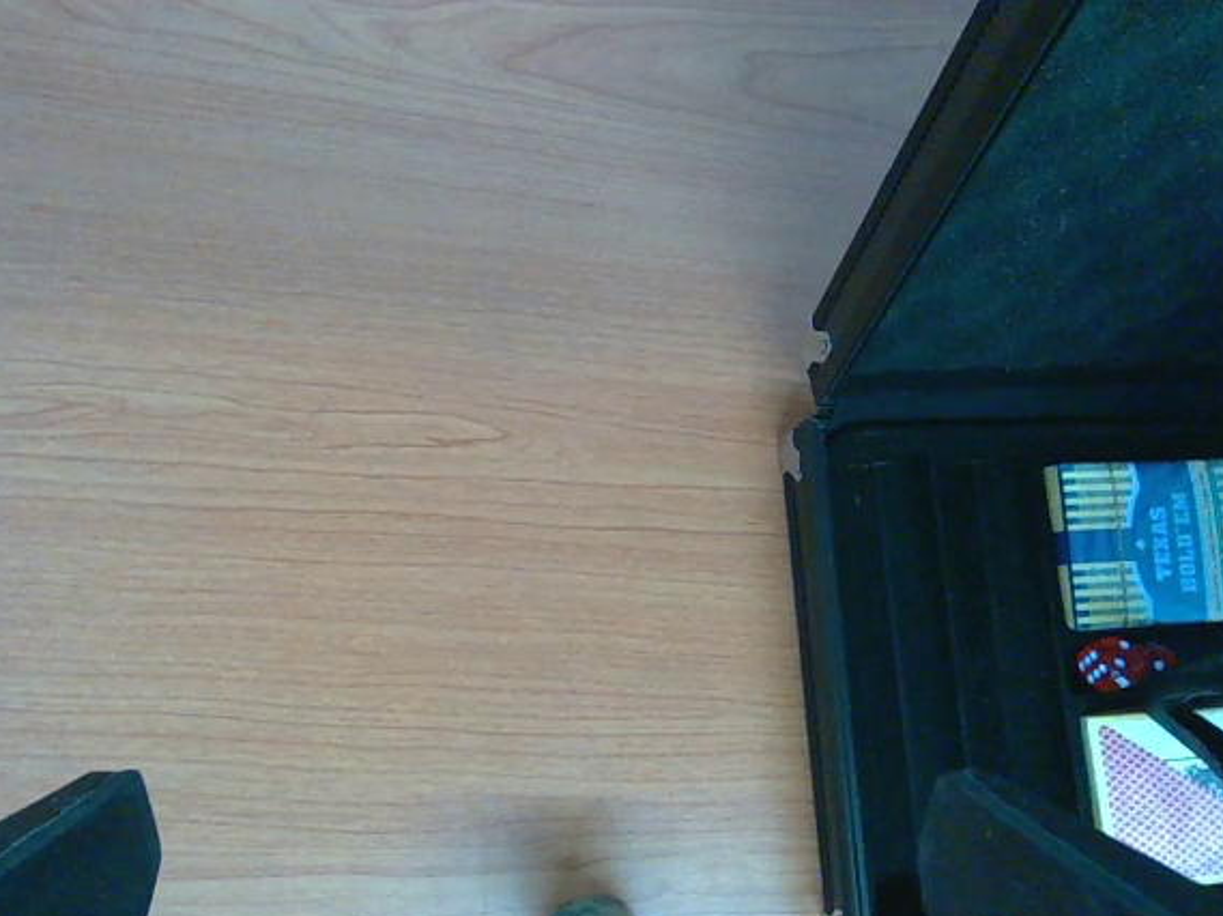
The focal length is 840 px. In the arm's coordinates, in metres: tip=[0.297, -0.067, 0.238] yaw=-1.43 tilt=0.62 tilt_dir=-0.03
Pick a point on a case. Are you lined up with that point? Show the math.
Case: at (1022, 317)
Where the gripper would land if it went straight down: (467, 719)
Gap right in the picture ≈ 0.188 m
Gap up in the picture ≈ 0.139 m
Picture right, in the arm's axes = (cos(yaw), sin(yaw)) = (cos(-1.43), sin(-1.43)) = (0.140, -0.990)
Picture up, in the arm's axes = (-sin(yaw), cos(yaw)) = (0.990, 0.140)
Move = gap right × picture right + gap up × picture up = 0.188 × (0.140, -0.990) + 0.139 × (0.990, 0.140) = (0.164, -0.167) m
Goal = tip + move = (0.297, -0.067) + (0.164, -0.167) = (0.461, -0.234) m
Distance to move = √(0.164² + (-0.167)²) = 0.234 m
Lined up (within 0.02 m)? 0.234 ≥ 0.02, so no
